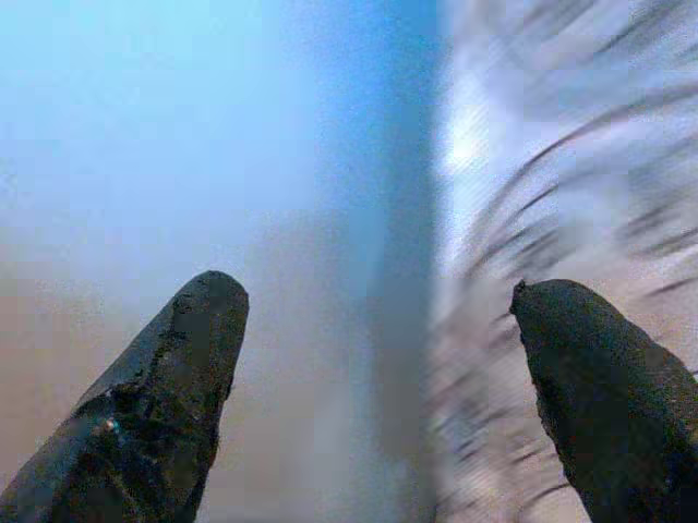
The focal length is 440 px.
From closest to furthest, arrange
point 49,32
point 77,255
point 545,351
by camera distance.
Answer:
point 545,351, point 49,32, point 77,255

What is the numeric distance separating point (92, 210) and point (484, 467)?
238 millimetres

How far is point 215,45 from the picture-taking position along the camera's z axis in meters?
0.198

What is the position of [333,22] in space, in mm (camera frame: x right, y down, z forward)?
(-7, -102, 192)

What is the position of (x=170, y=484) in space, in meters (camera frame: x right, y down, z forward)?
(-0.026, 0.033, 0.064)

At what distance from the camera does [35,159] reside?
23.0 cm

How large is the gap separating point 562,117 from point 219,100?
15.9 cm

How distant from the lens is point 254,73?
0.677 ft

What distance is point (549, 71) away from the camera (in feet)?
0.379

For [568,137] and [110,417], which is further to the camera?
[568,137]

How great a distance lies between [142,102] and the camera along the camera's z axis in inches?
8.41

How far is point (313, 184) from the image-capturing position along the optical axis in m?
0.244

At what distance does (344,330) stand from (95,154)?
18.8 centimetres

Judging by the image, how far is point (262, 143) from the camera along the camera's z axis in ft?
0.749

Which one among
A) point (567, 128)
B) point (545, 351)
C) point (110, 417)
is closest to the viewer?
point (110, 417)

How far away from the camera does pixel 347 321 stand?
30.9 cm

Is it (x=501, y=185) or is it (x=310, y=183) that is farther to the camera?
(x=310, y=183)

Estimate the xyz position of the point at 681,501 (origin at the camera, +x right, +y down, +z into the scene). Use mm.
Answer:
(43, 32, 57)

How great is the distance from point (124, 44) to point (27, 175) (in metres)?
0.096

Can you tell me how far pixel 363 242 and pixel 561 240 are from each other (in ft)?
0.506

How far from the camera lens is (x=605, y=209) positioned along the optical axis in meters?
0.116

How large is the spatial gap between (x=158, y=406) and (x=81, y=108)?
20.6 cm

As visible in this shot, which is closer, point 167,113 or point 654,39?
point 654,39
